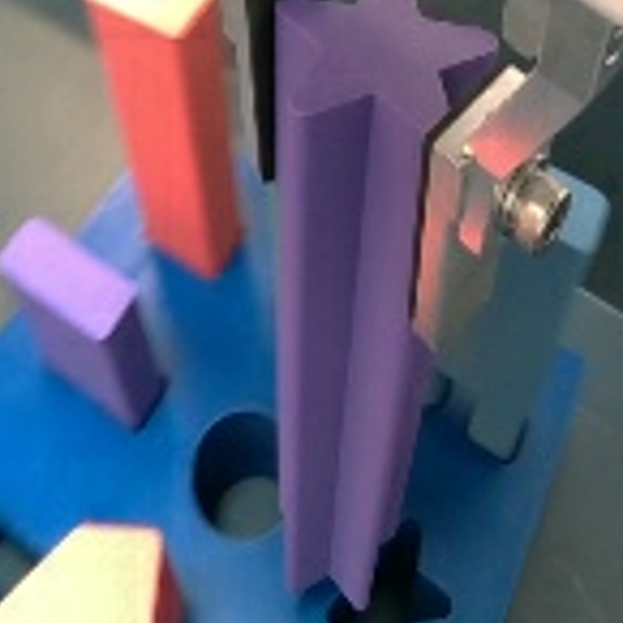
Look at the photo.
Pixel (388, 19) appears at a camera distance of 134 mm.
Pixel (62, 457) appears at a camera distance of 274 mm.
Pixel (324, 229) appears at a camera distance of 134 mm.
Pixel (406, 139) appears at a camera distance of 118 mm.
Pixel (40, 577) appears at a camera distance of 200 mm.
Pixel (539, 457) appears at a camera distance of 271 mm.
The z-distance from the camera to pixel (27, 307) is 261 mm.
